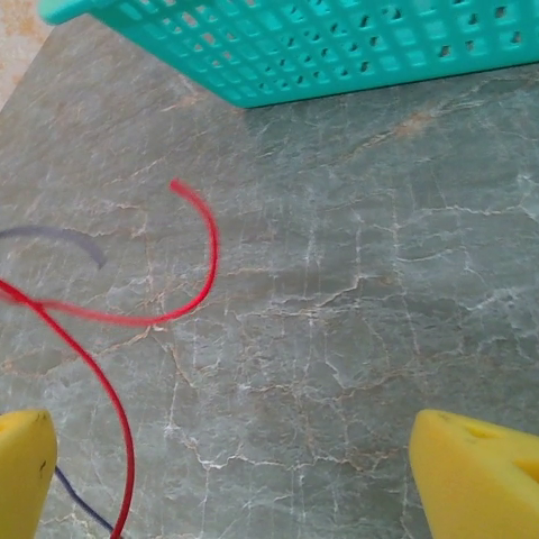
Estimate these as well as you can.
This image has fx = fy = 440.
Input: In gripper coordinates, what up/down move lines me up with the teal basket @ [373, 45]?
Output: 75mm up.
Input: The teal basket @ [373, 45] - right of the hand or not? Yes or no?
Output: yes
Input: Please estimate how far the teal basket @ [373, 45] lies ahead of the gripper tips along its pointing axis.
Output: 121mm.
